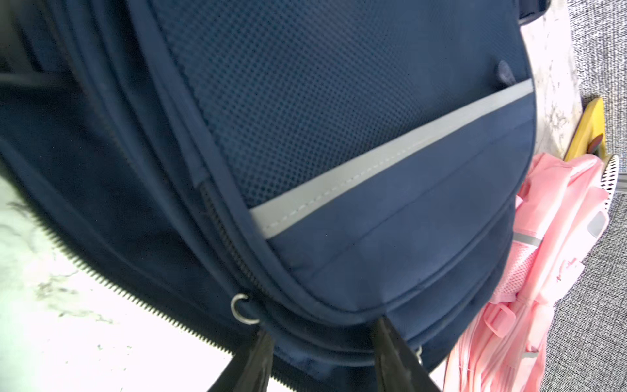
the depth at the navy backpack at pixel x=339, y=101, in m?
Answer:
0.076 meters
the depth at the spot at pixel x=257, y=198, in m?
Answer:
0.064 meters
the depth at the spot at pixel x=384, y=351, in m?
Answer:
0.076 meters
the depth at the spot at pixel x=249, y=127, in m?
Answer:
0.062 meters
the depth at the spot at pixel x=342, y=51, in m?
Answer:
0.076 meters
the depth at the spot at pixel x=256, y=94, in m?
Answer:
0.062 meters
